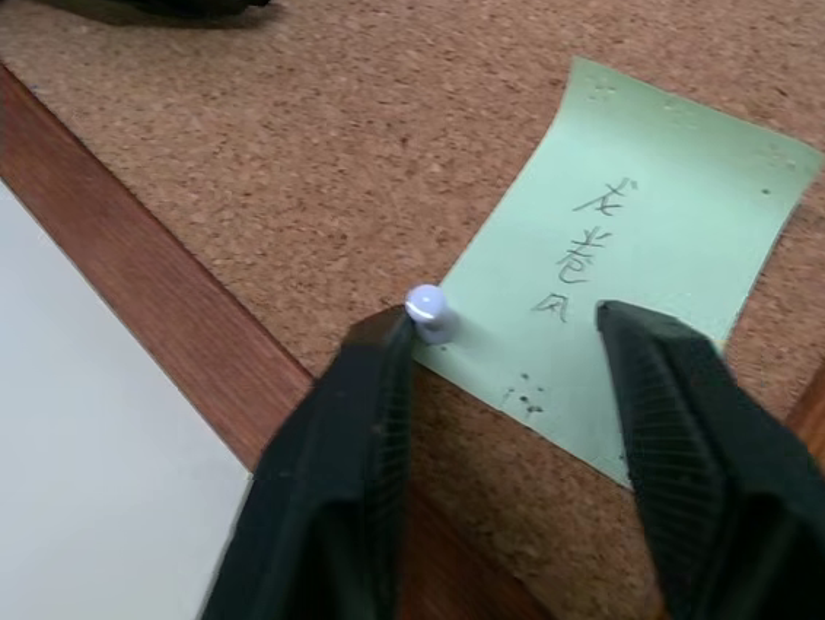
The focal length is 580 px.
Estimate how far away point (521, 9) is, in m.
0.15
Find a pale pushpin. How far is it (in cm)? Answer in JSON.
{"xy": [426, 307], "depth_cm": 9.5}
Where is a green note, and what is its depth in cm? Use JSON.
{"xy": [653, 200], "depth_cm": 11.7}
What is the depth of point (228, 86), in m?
0.14
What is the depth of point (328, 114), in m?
0.13
